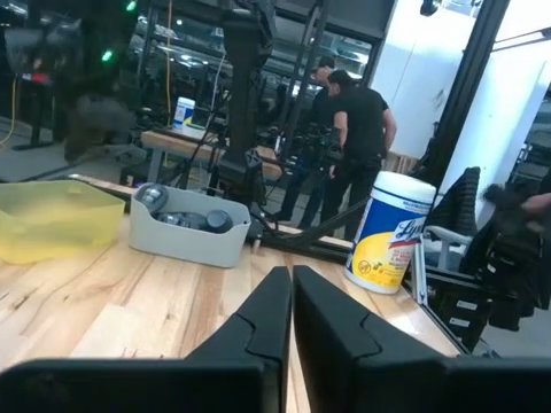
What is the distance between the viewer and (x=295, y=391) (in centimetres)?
37.3

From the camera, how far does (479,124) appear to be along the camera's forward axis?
13.240 ft

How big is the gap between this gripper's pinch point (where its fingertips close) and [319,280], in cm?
1.7

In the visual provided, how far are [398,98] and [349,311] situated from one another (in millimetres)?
4624

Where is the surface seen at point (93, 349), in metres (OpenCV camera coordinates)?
(-0.179, 0.140, 0.354)

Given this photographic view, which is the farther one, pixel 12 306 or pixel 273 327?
pixel 12 306

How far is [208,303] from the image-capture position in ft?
1.616

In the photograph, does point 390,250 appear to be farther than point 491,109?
No

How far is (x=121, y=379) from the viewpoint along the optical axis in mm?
34

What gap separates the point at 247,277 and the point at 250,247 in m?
0.154

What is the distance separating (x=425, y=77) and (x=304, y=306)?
15.507 ft

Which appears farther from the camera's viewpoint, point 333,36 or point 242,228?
point 333,36

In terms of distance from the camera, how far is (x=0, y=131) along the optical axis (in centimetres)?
396.7

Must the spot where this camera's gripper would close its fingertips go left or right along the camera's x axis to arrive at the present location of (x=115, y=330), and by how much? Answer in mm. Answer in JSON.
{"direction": "left", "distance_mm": 177}

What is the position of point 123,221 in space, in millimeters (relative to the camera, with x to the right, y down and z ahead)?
(-290, 29, 694)

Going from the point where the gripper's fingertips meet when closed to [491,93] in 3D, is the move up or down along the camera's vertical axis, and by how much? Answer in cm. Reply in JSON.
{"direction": "up", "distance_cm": 120.5}

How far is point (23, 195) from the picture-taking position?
0.542m

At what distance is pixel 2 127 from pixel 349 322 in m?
5.032

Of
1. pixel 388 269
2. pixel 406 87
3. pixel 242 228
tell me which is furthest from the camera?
pixel 406 87

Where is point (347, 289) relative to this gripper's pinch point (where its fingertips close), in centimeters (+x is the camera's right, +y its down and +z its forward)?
(12.4, 13.0, 56.7)

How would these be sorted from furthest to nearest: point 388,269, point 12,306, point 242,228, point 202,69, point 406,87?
point 406,87 > point 202,69 > point 388,269 > point 242,228 > point 12,306

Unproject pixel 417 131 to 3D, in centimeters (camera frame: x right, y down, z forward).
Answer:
(163.9, -87.1, 437.4)

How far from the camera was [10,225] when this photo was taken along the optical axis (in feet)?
1.442

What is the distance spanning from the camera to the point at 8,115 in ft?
13.009

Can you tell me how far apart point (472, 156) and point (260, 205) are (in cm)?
395.3

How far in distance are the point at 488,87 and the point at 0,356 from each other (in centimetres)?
464.3

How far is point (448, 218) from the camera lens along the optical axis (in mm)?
3100
